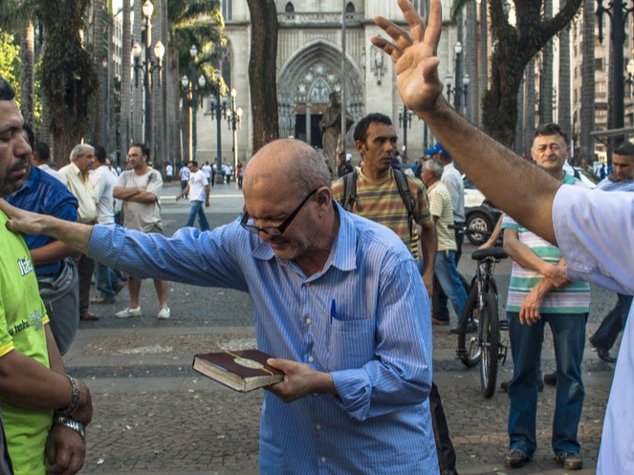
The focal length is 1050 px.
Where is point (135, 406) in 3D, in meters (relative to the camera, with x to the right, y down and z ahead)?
(-1.32, 1.23, 7.62)

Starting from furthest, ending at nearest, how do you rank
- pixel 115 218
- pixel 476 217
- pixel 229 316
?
pixel 476 217
pixel 115 218
pixel 229 316

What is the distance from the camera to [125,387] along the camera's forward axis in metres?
8.26

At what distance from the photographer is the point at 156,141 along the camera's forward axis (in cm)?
5551

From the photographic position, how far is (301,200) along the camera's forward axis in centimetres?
290

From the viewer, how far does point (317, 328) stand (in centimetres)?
300

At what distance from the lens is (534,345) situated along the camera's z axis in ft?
21.0

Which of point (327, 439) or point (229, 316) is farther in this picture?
point (229, 316)

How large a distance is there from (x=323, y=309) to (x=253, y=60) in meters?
10.0

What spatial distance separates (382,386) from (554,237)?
28.7 inches

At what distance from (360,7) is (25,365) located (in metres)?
75.9

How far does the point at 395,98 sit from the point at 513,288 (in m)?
66.5

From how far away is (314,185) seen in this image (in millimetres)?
2953

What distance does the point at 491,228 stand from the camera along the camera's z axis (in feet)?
69.7

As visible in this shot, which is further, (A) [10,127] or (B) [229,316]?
(B) [229,316]

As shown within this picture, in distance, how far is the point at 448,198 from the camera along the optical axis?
10.9m

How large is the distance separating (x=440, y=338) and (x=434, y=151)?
18.4ft

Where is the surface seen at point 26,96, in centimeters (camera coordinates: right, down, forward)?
(-1029, -500, 3745)

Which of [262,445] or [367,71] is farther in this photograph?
[367,71]

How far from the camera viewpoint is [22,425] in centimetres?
281

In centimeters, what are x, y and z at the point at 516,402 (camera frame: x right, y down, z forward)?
(118, 97, 614)

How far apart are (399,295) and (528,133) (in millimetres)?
52301

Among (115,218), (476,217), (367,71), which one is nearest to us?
(115,218)
